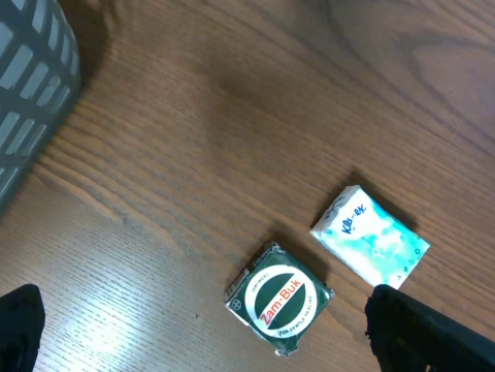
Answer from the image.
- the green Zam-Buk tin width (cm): 6
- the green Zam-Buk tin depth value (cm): 26
